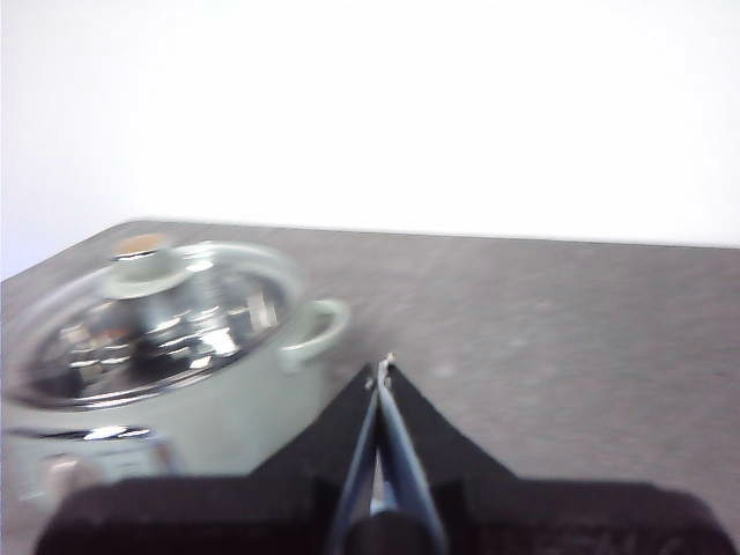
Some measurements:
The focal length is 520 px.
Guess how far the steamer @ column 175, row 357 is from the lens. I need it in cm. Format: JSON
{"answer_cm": 41.8}
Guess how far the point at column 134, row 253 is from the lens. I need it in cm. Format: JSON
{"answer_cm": 39.1}
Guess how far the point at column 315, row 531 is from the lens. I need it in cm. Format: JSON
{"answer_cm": 5.6}
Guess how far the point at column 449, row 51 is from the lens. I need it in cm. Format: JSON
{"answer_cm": 69.8}
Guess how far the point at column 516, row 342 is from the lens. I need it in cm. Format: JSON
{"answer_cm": 55.6}
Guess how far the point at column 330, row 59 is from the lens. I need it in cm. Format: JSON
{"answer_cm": 75.7}
